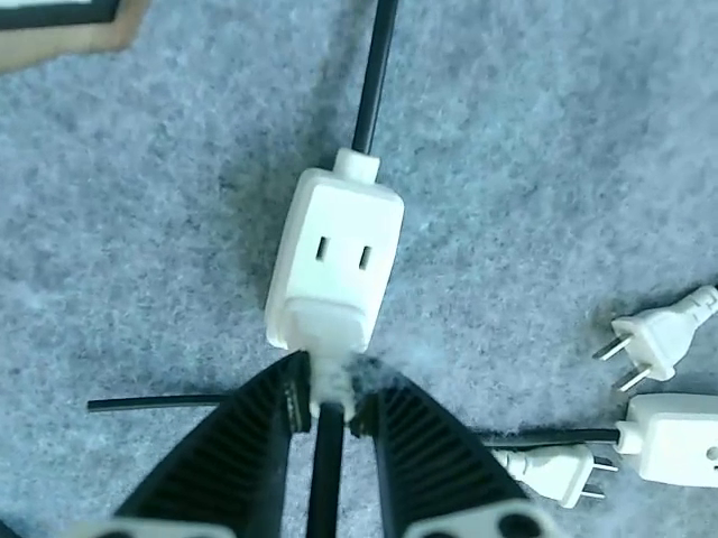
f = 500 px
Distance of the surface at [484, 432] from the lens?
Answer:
I'd estimate 168 millimetres.
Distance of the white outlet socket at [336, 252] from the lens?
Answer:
I'd estimate 123 millimetres.
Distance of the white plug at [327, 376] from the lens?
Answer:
I'd estimate 115 millimetres.
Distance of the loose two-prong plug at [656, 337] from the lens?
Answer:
I'd estimate 161 millimetres.
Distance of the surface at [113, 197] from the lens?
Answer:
I'd estimate 123 millimetres.
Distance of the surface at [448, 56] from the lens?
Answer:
I'd estimate 124 millimetres.
